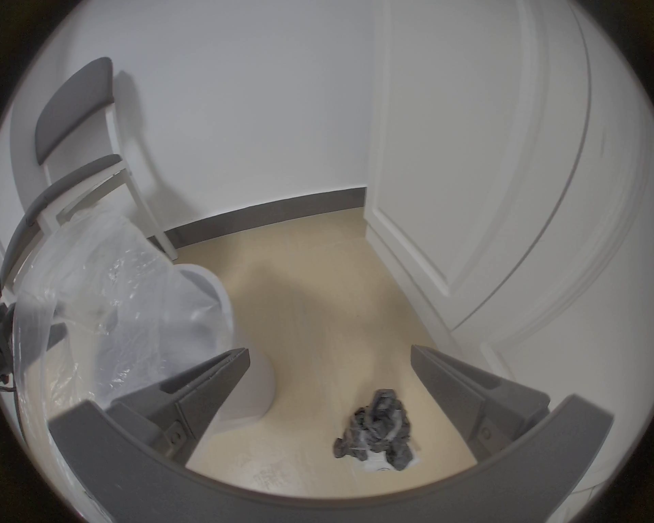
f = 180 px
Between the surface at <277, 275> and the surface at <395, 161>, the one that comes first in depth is the surface at <395, 161>.
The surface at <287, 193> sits 62 cm from the camera.
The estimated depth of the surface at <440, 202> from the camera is 24 cm.
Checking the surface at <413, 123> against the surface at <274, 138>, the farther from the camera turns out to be the surface at <274, 138>.
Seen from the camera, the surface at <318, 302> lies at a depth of 44 cm.
